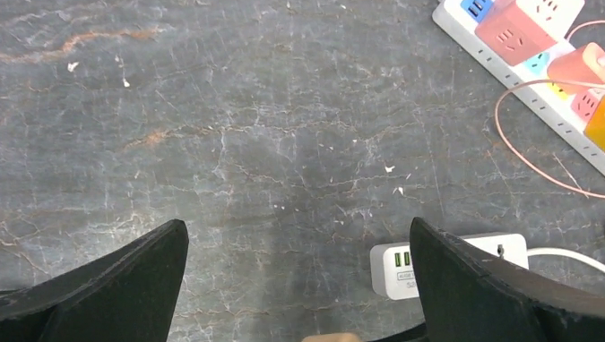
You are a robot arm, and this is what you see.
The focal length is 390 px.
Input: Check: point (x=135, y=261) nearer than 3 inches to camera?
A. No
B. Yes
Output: A
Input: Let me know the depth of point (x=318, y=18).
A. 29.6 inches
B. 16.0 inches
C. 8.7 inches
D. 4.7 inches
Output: B
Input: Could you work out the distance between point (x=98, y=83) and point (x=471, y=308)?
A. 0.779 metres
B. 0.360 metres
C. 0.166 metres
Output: B
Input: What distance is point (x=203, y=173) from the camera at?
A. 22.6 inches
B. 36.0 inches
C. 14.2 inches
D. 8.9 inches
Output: C
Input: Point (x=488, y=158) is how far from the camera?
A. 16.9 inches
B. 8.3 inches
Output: A
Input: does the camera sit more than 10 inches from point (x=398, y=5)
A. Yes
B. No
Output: A
